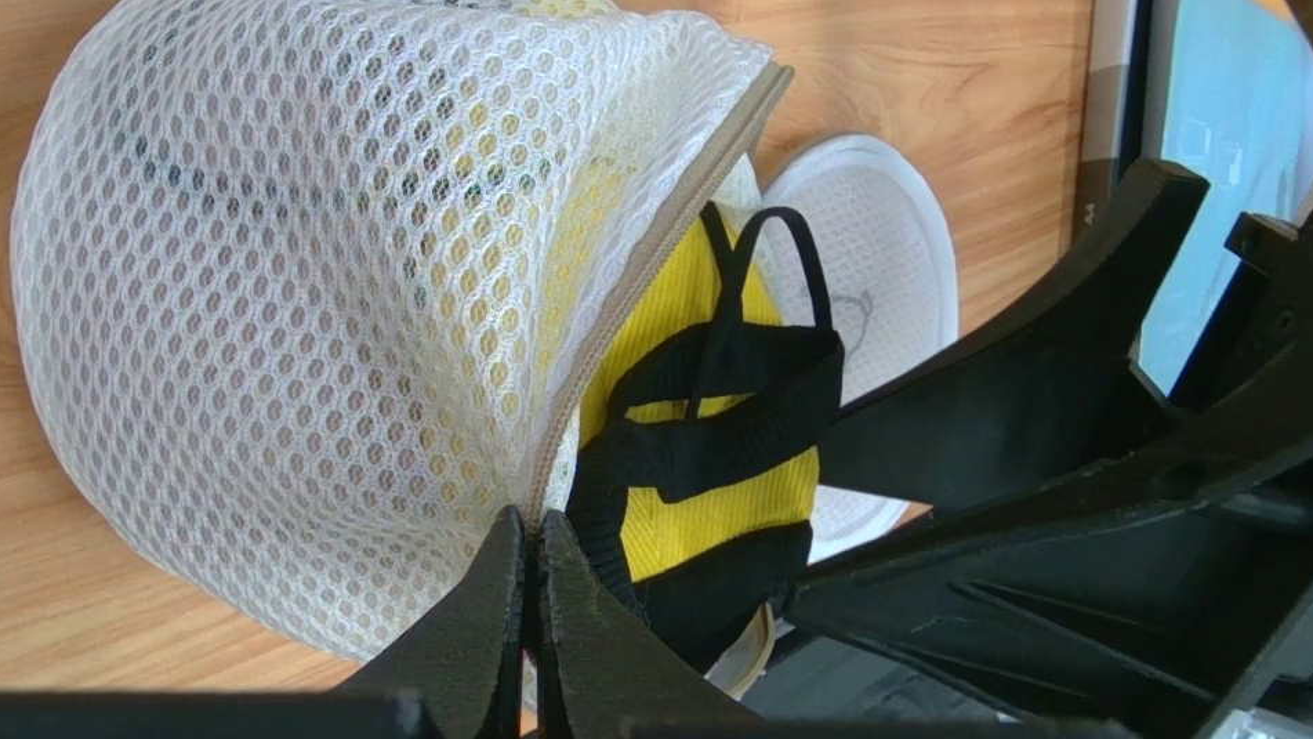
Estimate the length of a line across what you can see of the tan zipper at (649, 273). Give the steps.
Real span ≈ 7.3 cm
Edge pixels: (531, 483), (769, 64)
Span in pixels = √((769 - 531)² + (483 - 64)²) = 482 px
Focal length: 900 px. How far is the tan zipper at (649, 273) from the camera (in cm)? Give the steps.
Depth = focal length · real span / span in pixels = 900 · 7.3 / 482 = 13.6 cm
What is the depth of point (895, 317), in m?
0.359
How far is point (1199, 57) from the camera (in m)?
0.419
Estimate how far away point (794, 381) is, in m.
0.223
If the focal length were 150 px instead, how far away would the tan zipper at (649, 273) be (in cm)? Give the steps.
Depth = focal length · real span / span in pixels = 150 · 7.3 / 482 = 2.3 cm
